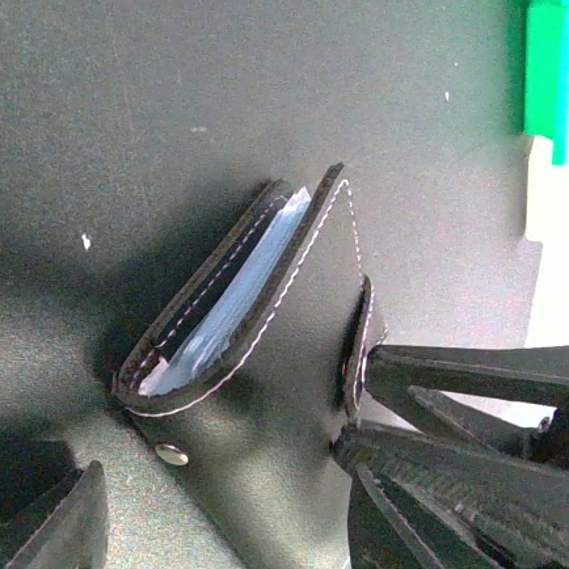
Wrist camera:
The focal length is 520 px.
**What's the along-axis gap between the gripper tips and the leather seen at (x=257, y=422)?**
12 mm

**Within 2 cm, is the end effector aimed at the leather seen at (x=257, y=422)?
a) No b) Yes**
b

